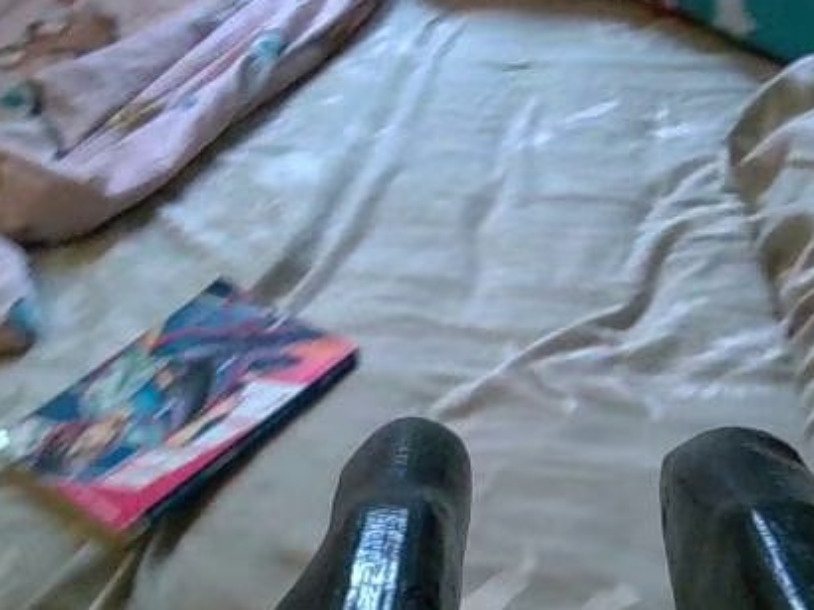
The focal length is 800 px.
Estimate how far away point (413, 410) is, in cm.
54.4
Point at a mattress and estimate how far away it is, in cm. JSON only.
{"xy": [491, 199], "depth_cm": 73.9}
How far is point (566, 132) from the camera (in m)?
0.816
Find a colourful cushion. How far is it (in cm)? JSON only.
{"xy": [791, 0], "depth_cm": 78.0}
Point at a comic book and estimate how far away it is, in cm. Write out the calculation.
Position in the image: (130, 442)
Opposite edges: (54, 490), (298, 322)
Apparent span = sqrt((298 - 54)^2 + (490 - 322)^2) = 296 px
True span ≈ 20.1 cm
Depth = focal length * true span / apparent span = 800 * 20.1 / 296 = 54.3 cm
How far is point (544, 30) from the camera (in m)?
0.982
